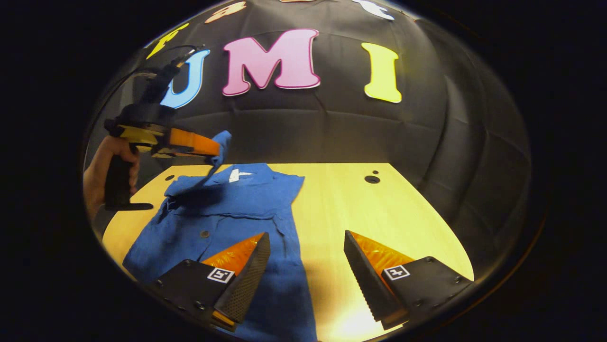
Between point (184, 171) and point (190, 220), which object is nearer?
point (190, 220)

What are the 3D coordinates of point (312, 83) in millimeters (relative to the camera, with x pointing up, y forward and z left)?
(340, 421, -25)

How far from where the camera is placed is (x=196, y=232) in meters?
0.248

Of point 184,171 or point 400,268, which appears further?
point 184,171

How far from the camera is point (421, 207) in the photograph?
30.8 cm

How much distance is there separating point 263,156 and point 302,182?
248mm

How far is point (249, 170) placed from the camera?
21.58 inches

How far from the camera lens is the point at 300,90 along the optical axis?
436 mm

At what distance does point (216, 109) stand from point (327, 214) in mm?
574

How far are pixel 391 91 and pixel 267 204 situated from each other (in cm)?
60.4

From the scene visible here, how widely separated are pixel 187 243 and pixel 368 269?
0.328m

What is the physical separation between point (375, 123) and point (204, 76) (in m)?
0.709

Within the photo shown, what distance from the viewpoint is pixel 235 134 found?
0.539 metres

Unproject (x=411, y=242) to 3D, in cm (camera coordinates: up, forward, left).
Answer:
(-14.9, 21.6, -20.8)

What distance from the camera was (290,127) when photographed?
1.715ft

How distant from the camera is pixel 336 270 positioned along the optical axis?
0.627ft

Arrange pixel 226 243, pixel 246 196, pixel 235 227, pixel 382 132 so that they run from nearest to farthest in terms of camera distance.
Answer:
pixel 226 243, pixel 235 227, pixel 246 196, pixel 382 132

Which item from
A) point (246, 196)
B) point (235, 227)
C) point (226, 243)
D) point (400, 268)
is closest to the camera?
point (400, 268)

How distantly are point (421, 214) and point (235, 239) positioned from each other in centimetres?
42.1

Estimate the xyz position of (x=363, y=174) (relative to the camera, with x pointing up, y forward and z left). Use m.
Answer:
(0.003, 0.501, -0.205)

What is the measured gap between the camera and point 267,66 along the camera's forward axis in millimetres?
381

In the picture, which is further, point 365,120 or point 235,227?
point 365,120

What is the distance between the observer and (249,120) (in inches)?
19.89
